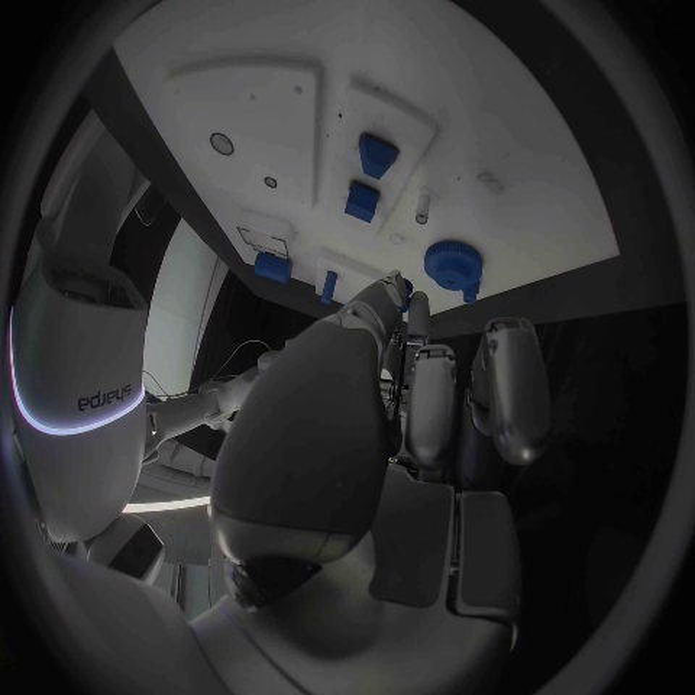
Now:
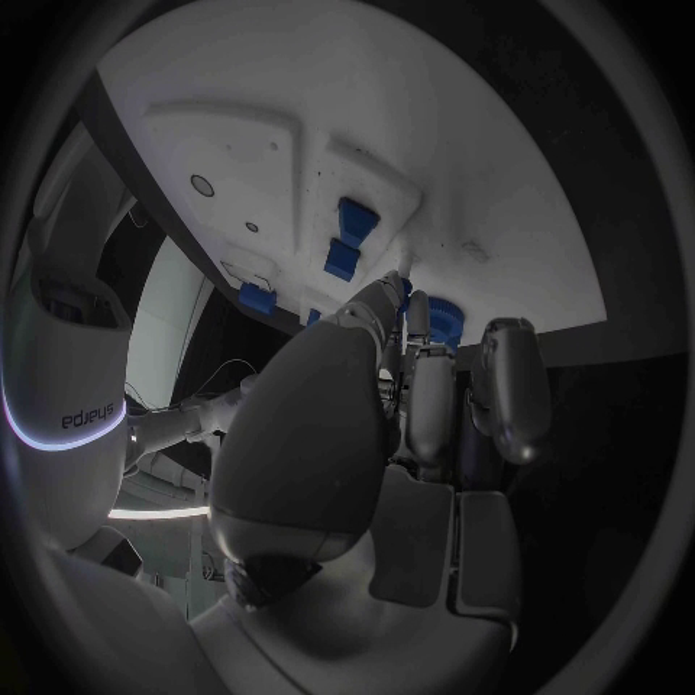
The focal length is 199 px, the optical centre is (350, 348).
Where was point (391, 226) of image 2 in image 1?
[410, 159]
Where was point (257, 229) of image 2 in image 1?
[275, 184]
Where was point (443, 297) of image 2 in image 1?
[461, 239]
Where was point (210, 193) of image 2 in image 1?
[230, 150]
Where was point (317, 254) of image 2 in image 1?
[336, 201]
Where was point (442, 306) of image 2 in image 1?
[460, 248]
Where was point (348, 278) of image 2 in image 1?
[368, 219]
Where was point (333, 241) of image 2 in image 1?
[353, 183]
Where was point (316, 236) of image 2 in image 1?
[335, 182]
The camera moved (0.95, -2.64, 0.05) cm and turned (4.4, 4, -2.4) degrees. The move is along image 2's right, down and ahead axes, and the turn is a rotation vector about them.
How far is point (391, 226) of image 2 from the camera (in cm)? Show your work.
In image 1: (410, 159)
Lens distortion: too large to triangulate
Estimated depth ≈ 10.6 cm
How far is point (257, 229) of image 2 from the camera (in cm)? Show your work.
In image 1: (275, 184)
Lens distortion: too large to triangulate
Estimated depth ≈ 15.1 cm
